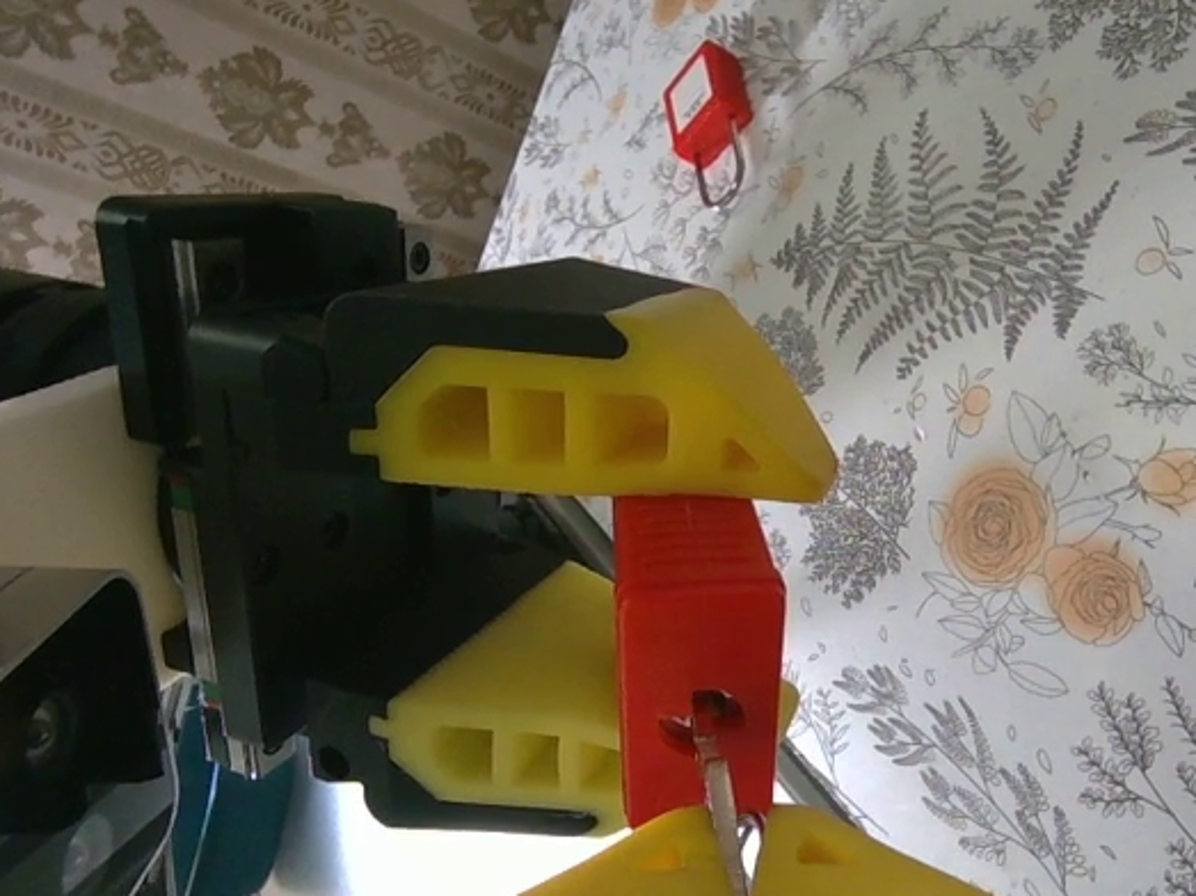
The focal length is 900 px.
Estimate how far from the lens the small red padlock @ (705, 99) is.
around 42.3 cm
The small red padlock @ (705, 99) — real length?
around 7.6 cm
